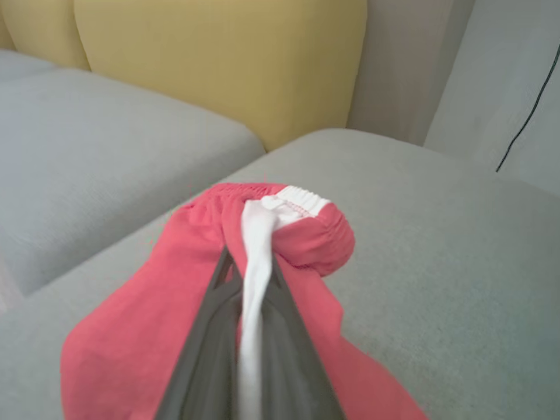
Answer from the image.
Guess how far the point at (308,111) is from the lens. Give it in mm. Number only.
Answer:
723
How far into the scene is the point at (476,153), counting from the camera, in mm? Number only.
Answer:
930
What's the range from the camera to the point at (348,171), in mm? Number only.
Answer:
483
